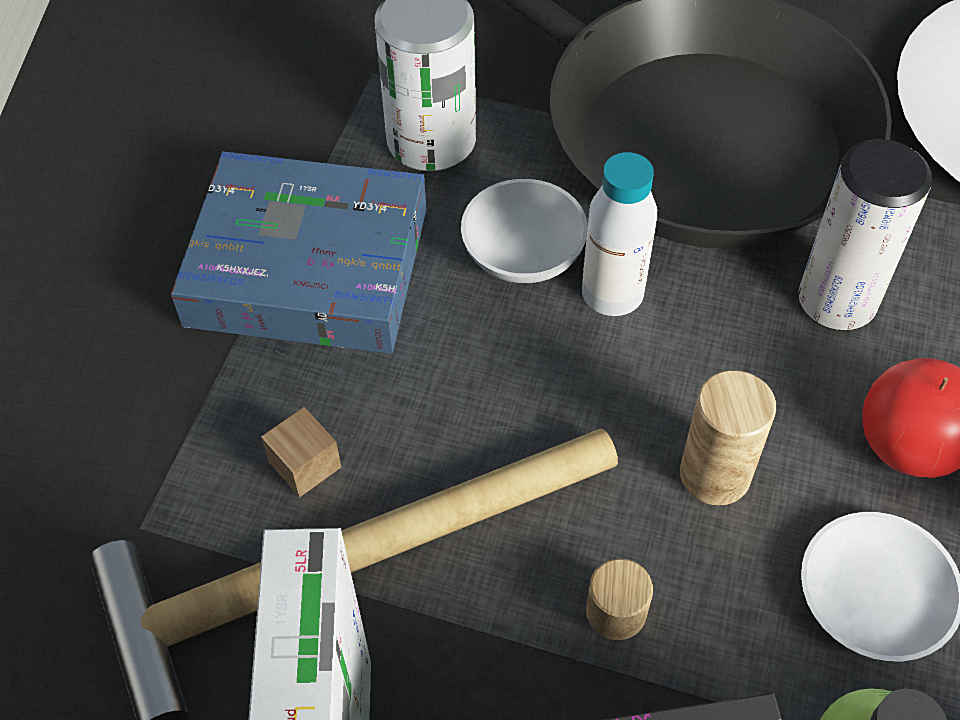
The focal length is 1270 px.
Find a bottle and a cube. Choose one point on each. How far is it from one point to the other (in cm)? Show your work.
Bottle: at (620, 236), depth ≈ 78.6 cm
Cube: at (301, 451), depth ≈ 76.4 cm
Offset across the image ≈ 23.4 cm
Depth offset = 78.6 - 76.4 = 2.2 cm
Straight-line distance = √(offset across the image² + depth offset²) = √(23.4² + 2.2²) = 23.5 cm
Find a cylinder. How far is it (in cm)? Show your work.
Location: (619, 599)
Edge pixels: (612, 638), (626, 559)
Size in the image = √((626 - 612)² + (638 - 559)²) = 80 px
Physical size ≈ 4.6 cm
Depth = focal length · physical size / size in the image = 1270 · 4.6 / 80 = 73.0 cm
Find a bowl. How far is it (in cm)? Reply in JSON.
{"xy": [524, 230], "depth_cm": 89.2}
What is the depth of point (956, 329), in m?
0.85
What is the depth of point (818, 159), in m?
0.93
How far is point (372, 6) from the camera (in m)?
1.03
